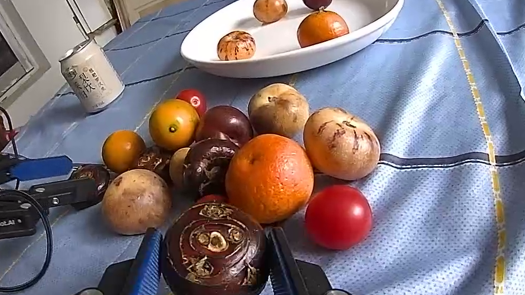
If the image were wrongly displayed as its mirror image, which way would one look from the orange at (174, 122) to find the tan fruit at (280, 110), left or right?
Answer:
Left
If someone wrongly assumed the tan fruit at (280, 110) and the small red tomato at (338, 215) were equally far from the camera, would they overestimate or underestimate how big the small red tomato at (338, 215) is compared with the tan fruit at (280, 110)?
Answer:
Overestimate
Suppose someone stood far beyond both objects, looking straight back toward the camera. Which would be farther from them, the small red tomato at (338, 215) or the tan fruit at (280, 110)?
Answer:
The small red tomato
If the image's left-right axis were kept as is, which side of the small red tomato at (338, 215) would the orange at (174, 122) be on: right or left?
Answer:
Left
